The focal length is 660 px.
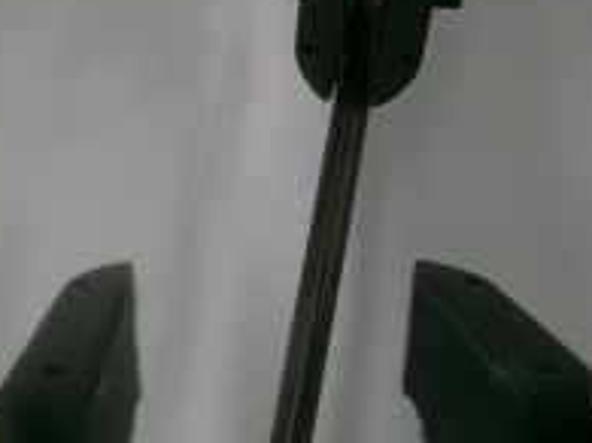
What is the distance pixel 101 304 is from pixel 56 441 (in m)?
0.024

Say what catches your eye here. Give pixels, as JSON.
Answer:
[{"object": "pen", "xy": [311, 350]}]

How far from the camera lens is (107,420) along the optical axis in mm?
76

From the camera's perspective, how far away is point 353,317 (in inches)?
7.01

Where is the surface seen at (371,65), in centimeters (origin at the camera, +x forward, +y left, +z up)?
(13.3, -1.4, 3.0)

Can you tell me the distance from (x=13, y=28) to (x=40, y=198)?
61 millimetres

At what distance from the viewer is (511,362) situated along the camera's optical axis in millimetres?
76

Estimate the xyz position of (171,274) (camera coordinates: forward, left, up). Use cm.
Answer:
(17.9, 3.5, -1.5)

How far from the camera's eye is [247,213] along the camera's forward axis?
0.187 meters

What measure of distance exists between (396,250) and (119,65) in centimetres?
10.1

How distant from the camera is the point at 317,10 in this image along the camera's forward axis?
12.7 cm

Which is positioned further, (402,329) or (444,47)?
(444,47)

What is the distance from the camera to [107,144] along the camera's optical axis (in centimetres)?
19.3

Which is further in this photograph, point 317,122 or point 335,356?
point 317,122

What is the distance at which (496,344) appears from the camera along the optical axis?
3.14 inches

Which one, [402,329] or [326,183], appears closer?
[326,183]

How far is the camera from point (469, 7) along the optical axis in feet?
0.717
